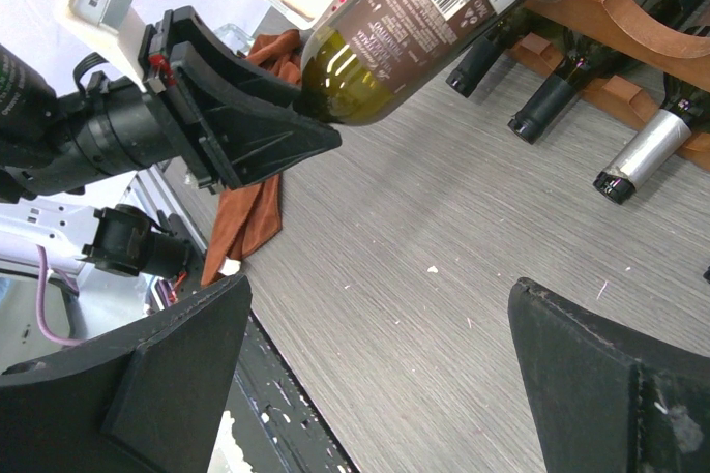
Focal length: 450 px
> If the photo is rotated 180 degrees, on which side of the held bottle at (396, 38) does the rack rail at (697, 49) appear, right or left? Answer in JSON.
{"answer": "left"}
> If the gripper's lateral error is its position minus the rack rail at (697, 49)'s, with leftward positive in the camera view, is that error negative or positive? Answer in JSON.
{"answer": "positive"}
